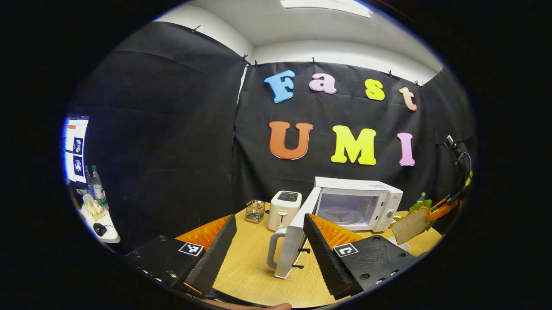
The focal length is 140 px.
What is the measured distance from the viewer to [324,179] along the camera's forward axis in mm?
676

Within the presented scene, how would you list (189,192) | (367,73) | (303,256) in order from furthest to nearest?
1. (367,73)
2. (189,192)
3. (303,256)

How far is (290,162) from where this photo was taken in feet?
3.224

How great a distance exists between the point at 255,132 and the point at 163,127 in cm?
67.2

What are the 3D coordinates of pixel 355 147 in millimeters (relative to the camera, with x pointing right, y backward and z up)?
(584, -870, 74)

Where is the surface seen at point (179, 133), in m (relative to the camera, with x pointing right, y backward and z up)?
(-0.563, -0.662, 0.155)

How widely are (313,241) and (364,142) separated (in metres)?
0.994

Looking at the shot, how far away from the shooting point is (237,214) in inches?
26.17

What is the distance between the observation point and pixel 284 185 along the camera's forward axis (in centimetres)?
97.8

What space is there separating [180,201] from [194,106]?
2.270ft

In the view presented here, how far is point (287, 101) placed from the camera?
1.021m

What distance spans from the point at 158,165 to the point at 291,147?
34.91 inches

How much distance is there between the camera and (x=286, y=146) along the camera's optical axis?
0.998 metres

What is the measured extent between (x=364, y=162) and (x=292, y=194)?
610 millimetres

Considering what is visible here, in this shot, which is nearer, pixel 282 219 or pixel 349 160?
pixel 282 219

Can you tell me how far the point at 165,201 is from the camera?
1.933 feet

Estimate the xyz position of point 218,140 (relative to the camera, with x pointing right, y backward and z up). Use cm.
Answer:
(-39.8, -91.6, 13.5)

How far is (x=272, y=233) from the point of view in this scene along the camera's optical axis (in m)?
0.514

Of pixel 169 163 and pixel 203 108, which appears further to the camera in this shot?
pixel 203 108

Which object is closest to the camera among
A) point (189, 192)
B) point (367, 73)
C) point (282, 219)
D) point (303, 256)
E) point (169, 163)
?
point (303, 256)

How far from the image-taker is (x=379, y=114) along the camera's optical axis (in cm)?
81.9

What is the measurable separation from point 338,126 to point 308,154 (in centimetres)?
33.1

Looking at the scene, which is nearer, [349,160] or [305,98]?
[349,160]
